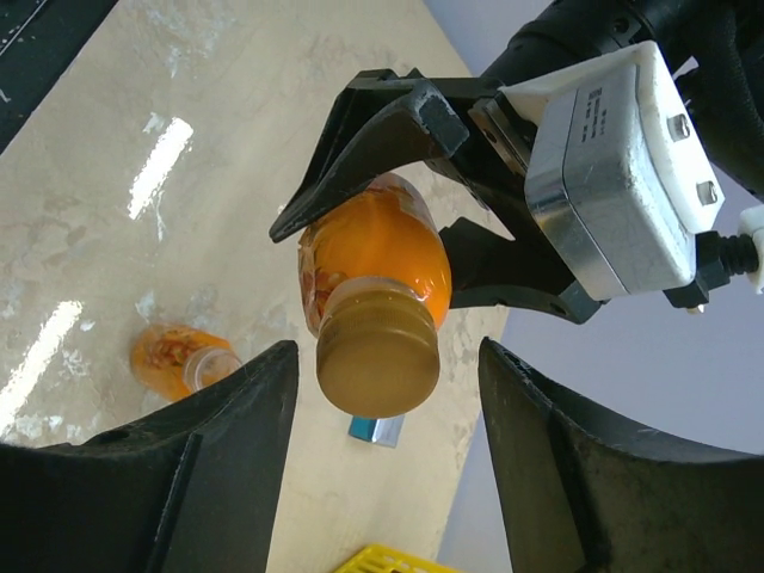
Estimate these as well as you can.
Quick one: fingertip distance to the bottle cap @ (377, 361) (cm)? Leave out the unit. 0.5
